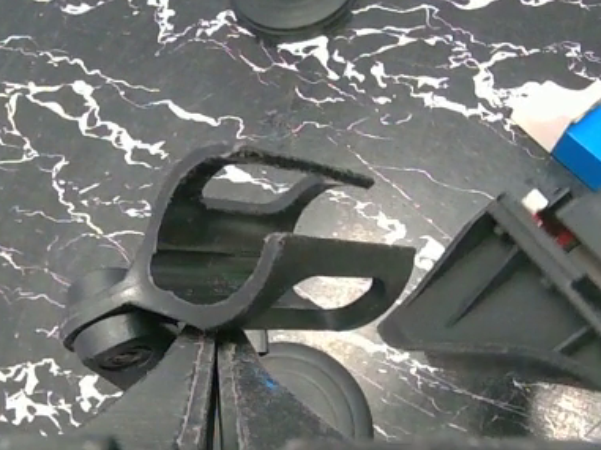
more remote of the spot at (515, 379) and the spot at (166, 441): The spot at (515, 379).
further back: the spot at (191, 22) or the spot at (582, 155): The spot at (191, 22).
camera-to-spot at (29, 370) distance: 429 mm.
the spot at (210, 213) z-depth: 138 mm.
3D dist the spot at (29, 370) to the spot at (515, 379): 335 mm.
